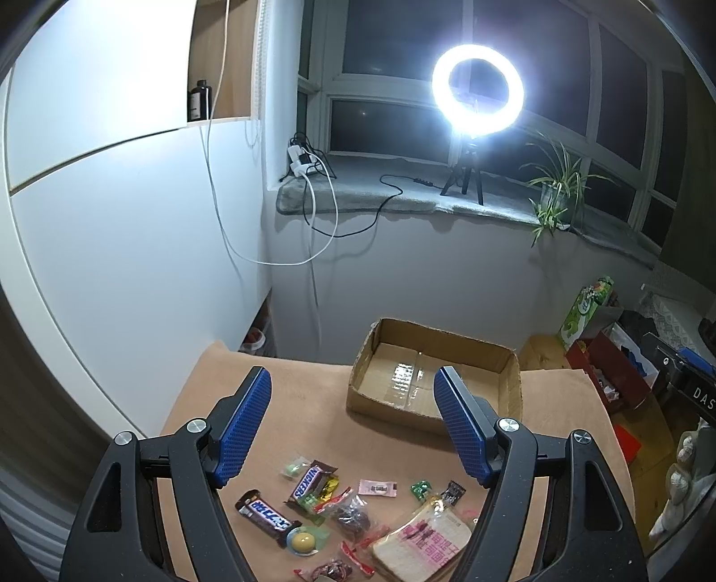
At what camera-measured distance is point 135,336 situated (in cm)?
27.9

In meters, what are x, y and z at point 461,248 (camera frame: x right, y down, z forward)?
(0.311, -0.139, 0.739)

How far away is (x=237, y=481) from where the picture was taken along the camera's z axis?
0.280 meters

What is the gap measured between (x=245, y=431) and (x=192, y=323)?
420 mm

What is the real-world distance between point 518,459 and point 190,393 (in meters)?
0.468

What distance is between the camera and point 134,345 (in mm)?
276

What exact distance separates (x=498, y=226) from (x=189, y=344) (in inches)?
31.51

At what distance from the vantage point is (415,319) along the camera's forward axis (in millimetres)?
899

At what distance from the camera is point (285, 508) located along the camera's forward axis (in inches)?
10.24

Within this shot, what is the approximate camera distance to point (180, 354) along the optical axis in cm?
38.7

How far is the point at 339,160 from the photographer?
3.729 feet

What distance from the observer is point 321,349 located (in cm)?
102.0

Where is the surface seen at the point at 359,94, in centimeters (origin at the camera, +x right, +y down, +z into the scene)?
(3.4, -100.2, 109.5)

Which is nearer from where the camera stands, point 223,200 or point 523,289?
point 223,200

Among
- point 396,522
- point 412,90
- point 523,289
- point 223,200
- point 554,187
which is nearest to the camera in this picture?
point 396,522

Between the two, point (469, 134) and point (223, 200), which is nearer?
point (223, 200)

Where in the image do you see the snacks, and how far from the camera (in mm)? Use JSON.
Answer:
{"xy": [353, 506], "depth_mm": 252}

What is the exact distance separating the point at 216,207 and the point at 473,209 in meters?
0.626
